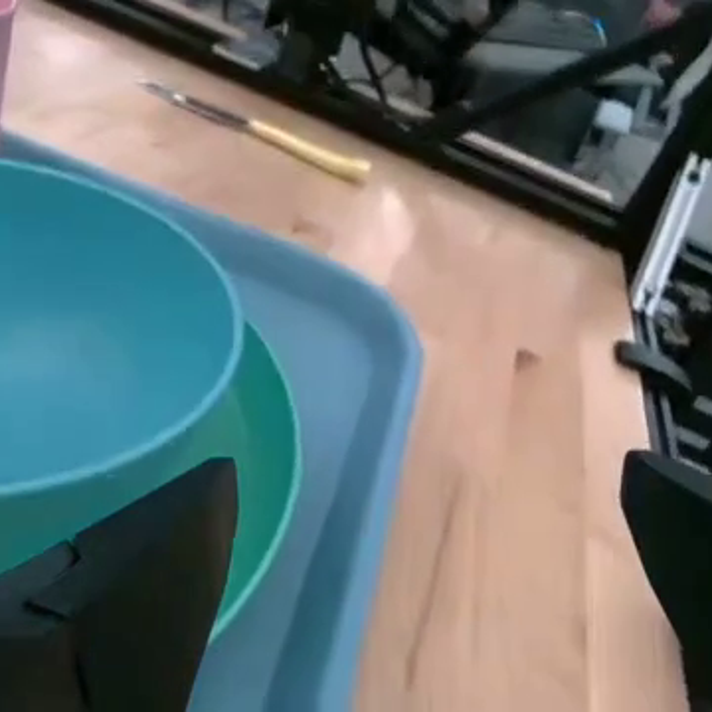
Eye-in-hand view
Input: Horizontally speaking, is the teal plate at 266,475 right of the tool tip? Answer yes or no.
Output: no
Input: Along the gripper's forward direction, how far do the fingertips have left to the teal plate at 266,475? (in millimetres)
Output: 110 millimetres
